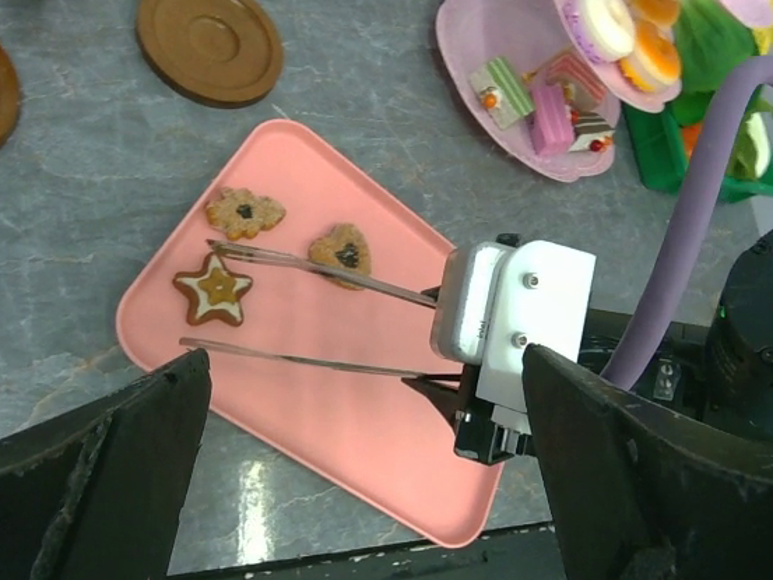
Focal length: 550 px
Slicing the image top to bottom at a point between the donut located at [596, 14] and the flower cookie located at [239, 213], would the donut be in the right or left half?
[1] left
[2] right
2

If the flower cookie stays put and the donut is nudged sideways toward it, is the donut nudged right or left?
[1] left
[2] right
1

